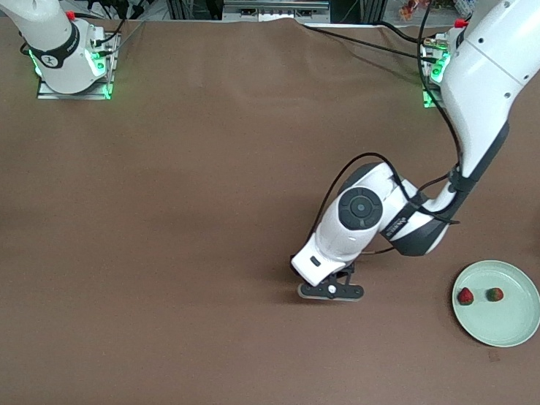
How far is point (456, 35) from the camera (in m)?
1.176
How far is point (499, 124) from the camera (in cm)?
68.1
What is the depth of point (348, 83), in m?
1.261
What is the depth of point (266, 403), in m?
1.009
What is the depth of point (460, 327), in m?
1.052
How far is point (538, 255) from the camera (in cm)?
111.7
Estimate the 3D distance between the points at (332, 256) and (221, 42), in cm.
80.0
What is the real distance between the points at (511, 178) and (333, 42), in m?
0.586
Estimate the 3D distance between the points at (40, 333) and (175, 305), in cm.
30.2
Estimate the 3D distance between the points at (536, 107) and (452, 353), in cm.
70.1
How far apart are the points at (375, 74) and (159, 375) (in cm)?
94.4
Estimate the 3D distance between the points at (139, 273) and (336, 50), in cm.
79.2
